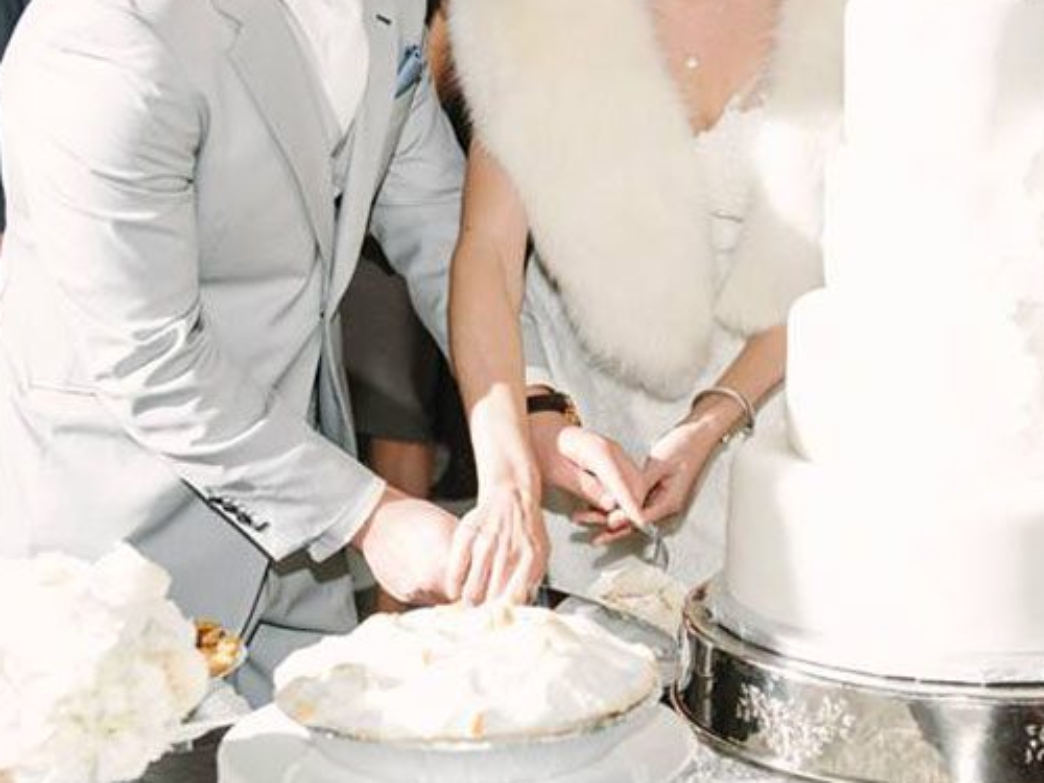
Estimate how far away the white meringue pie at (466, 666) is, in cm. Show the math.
Edges: (272, 676), (661, 673)
True size ~ 27.9 cm
Apparent size = sqrt((661 - 272)**2 + (676 - 673)**2) = 389 px
Focal length ~ 2200 px
Distance from the camera = focal length * true size / apparent size = 2200 * 27.9 / 389 = 157.8 cm
